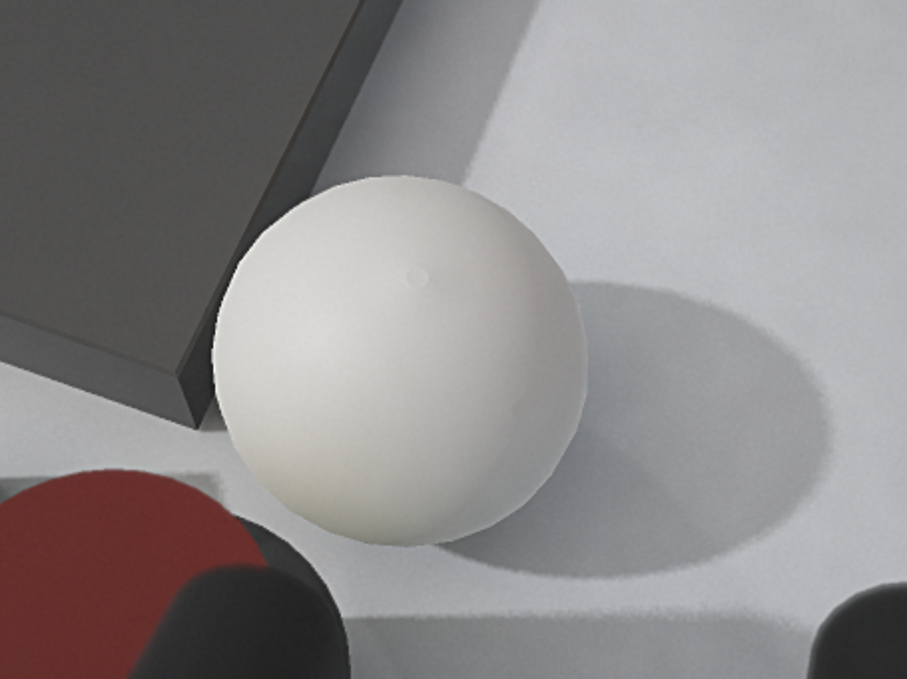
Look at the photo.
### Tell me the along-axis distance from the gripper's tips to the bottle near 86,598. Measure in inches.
0.7

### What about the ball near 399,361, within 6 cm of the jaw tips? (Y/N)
N

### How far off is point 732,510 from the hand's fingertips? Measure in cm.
16.7

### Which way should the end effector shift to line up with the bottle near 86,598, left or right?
left

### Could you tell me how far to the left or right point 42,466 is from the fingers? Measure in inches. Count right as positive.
-4.3

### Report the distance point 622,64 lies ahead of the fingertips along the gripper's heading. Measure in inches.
9.0

